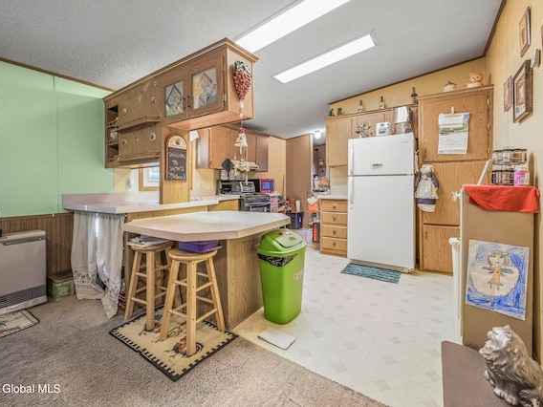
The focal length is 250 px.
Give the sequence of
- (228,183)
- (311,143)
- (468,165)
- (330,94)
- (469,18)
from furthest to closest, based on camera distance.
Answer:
(311,143) → (228,183) → (330,94) → (468,165) → (469,18)

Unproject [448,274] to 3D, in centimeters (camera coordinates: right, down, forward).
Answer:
(223, 90, 317)

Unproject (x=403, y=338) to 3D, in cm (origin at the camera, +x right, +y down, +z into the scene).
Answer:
(98, 100, 186)

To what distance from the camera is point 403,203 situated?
3194 mm

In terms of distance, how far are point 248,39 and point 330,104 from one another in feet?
8.08

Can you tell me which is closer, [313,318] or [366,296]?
[313,318]

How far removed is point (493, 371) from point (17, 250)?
363 centimetres

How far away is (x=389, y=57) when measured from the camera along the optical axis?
3115 millimetres

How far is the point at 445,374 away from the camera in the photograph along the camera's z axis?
1407 mm

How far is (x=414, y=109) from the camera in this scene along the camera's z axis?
11.6ft

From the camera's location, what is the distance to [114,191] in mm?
3373

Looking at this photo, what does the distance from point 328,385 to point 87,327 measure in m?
1.92

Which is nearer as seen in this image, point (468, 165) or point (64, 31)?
point (64, 31)

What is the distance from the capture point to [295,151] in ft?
22.4

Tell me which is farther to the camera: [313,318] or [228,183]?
[228,183]

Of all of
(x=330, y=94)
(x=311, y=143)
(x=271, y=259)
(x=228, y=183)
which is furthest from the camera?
(x=311, y=143)

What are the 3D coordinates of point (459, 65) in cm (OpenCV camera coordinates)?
(254, -187, 341)

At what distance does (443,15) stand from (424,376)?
3.07 metres

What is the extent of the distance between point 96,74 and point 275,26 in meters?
2.14

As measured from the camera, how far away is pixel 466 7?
232 cm

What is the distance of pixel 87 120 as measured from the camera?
3.10 metres

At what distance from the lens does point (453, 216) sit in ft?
10.2

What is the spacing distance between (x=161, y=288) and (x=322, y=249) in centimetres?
268
